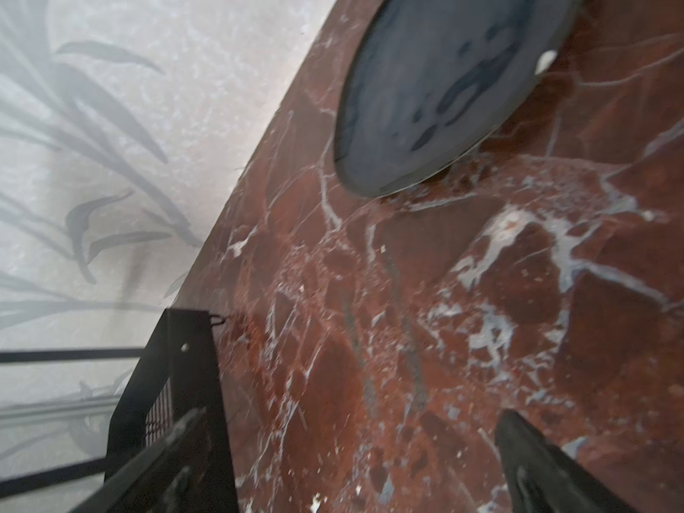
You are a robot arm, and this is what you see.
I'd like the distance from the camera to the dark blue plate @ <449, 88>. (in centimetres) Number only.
19.4
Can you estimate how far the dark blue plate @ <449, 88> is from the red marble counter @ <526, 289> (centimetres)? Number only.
13.3
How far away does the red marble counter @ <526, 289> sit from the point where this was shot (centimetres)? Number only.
14.8
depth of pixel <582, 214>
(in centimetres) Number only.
13.7
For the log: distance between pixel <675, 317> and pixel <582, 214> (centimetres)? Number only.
5.1
